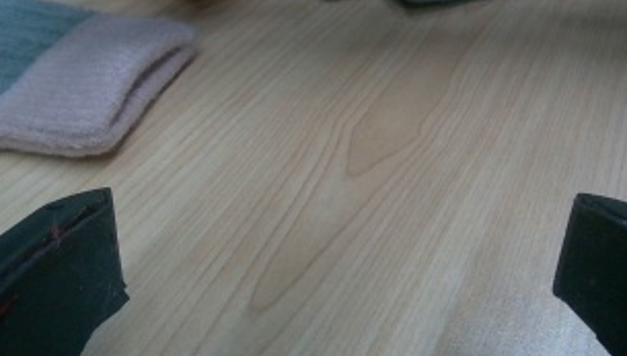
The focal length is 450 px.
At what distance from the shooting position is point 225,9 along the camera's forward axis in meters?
0.24

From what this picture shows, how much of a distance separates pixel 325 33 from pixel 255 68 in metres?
0.04

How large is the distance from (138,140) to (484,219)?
127 mm

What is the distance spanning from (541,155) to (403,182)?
53mm

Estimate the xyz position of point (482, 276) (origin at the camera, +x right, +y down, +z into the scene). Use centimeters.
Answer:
(4.9, 2.9, 13.1)

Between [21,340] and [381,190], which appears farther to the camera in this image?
[381,190]

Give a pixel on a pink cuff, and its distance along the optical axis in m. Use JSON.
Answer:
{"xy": [85, 85], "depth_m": 0.169}

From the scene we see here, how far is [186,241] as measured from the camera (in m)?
0.14

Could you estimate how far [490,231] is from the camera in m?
0.14

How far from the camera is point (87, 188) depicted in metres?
0.15

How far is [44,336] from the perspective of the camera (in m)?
0.06

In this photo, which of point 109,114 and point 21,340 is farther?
point 109,114

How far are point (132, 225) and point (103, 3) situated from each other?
16.0 centimetres

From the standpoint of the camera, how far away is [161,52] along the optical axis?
182 mm

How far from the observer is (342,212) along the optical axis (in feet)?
0.48

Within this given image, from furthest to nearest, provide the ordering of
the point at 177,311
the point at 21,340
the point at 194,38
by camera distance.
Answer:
the point at 194,38 → the point at 177,311 → the point at 21,340

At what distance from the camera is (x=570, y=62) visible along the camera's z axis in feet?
0.67

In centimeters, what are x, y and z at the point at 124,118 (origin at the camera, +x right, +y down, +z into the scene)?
(-7.2, -2.3, 16.7)
